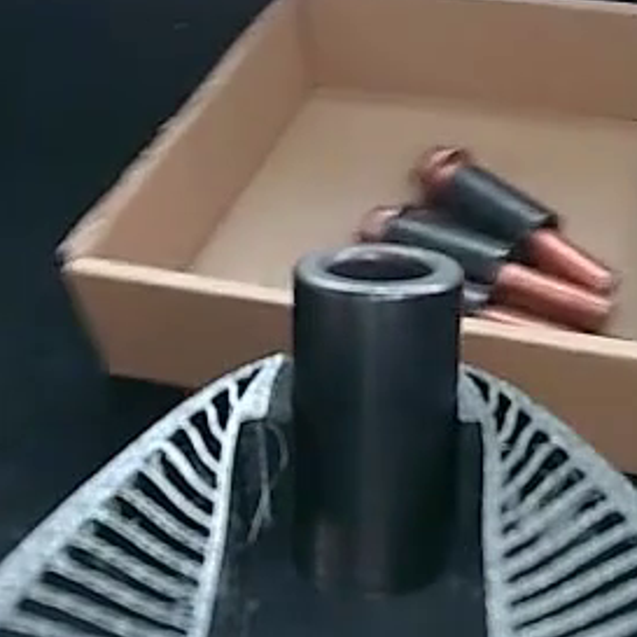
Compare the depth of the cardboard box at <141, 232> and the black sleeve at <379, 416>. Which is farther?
The cardboard box
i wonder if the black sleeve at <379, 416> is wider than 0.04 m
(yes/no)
No
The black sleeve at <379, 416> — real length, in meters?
Roughly 0.039 m
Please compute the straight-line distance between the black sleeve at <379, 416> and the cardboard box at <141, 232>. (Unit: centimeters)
Roughly 21.4 cm
